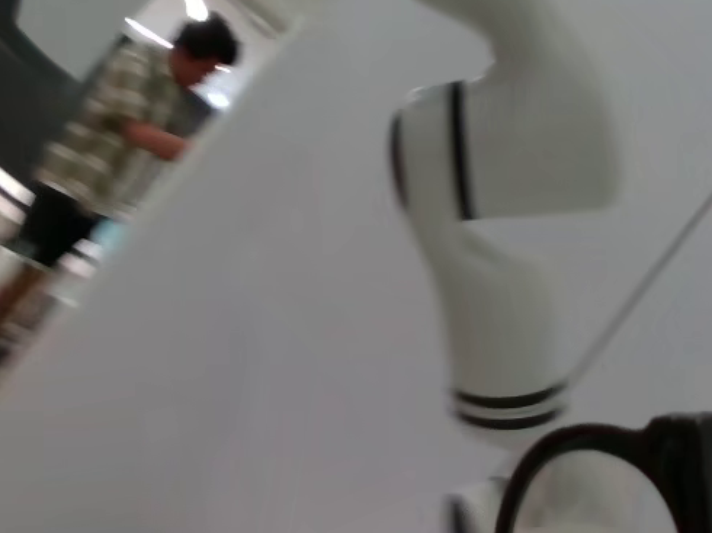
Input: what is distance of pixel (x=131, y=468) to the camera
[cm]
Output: 76.2cm
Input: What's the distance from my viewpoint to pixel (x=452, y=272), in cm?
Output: 42.6cm
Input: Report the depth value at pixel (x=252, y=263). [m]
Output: 0.778m
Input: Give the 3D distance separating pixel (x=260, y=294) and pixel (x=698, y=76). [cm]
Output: 43.0cm
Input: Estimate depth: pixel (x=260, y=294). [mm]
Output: 776mm
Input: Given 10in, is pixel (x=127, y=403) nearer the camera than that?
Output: no
